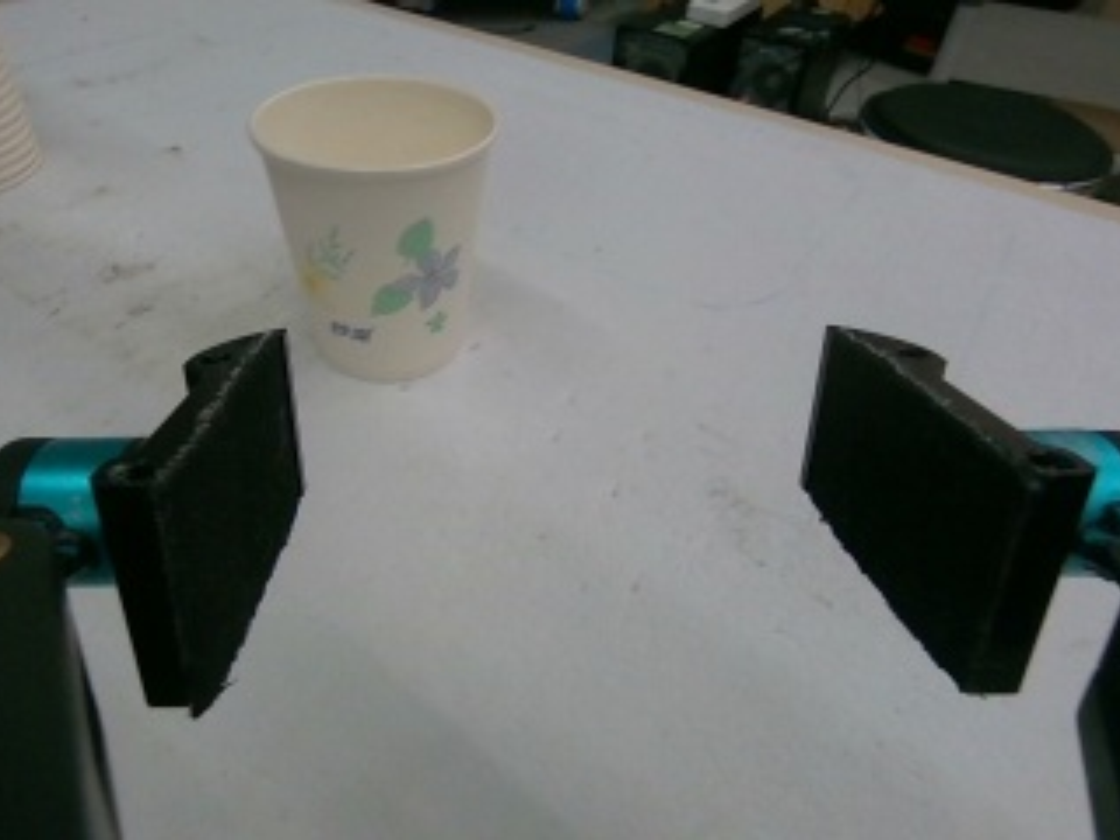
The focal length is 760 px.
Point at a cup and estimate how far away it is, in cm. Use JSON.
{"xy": [372, 141], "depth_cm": 25.4}
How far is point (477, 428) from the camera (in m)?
0.24
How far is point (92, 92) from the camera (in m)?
0.44
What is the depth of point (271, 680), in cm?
17.9
